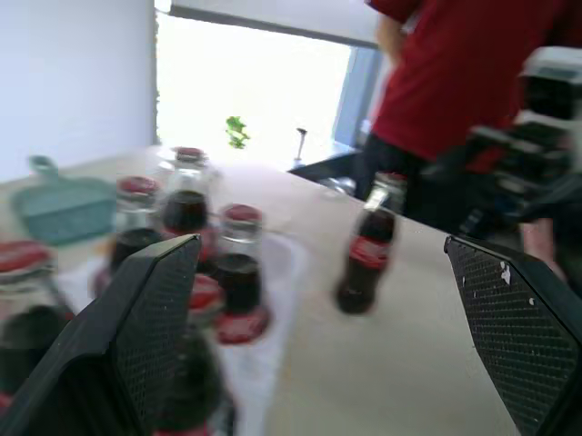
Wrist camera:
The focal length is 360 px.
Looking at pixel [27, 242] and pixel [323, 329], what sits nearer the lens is pixel [27, 242].
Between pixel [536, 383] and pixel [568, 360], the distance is 0.4 inches.
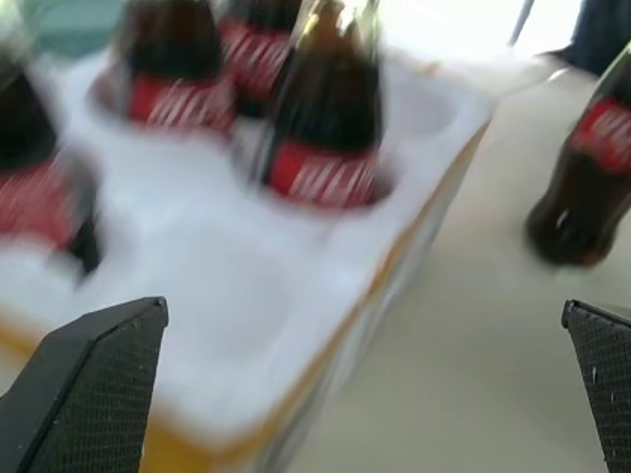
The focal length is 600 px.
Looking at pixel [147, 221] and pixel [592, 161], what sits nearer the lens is pixel [147, 221].
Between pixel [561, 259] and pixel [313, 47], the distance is 9.5 inches.
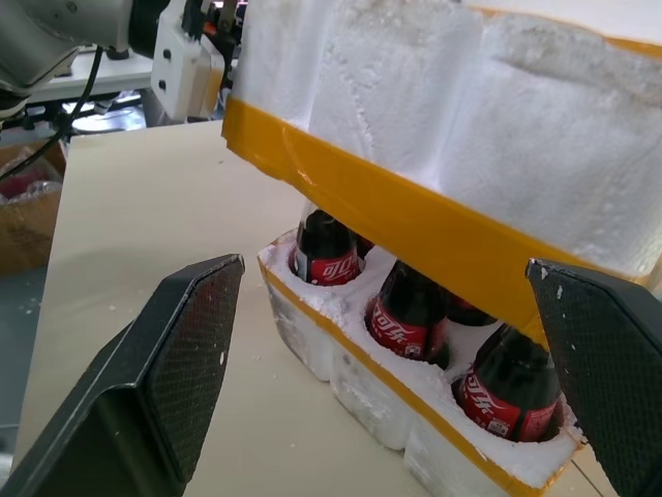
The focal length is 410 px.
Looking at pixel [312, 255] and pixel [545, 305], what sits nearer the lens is pixel [545, 305].
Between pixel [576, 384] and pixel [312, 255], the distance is 9.5 inches.
